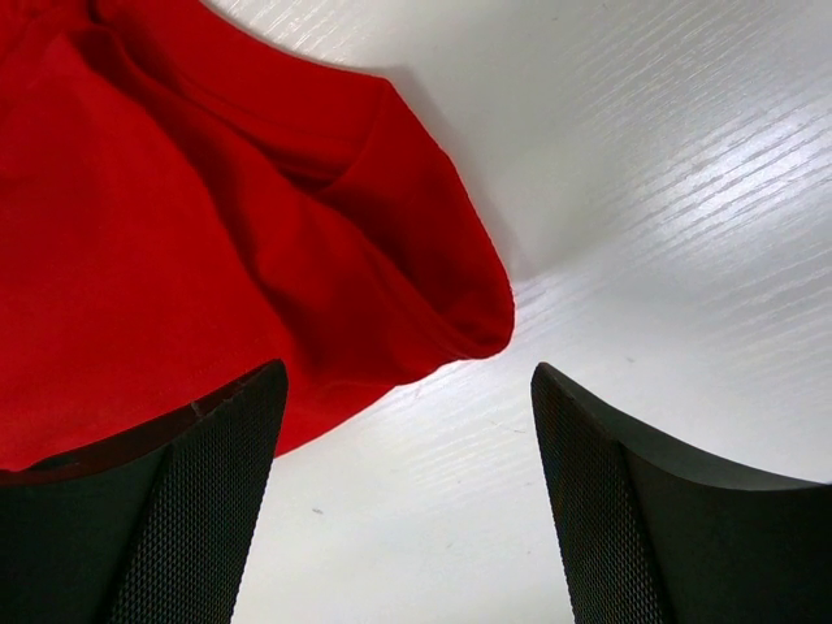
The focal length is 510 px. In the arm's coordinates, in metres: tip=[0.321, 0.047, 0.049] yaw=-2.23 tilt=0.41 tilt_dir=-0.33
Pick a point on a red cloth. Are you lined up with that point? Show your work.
Red cloth: at (224, 204)
Where the gripper would land: (420, 333)
Offset right in the image: about -0.065 m
Offset up in the image: about 0.040 m
Image right, in the arm's axes = (cos(yaw), sin(yaw)) = (cos(-2.23), sin(-2.23)) = (-0.612, -0.790)
Image up, in the arm's axes = (-sin(yaw), cos(yaw)) = (0.790, -0.612)
Move = offset right * image right + offset up * image up = -0.065 * (-0.612, -0.790) + 0.040 * (0.790, -0.612) = (0.071, 0.027) m
Target = tip + move = (0.321, 0.047) + (0.071, 0.027) = (0.392, 0.074) m
Distance to move = sqrt(0.071^2 + 0.027^2) = 0.076 m
Lined up (within 0.02 m)? 0.076 >= 0.02, so no
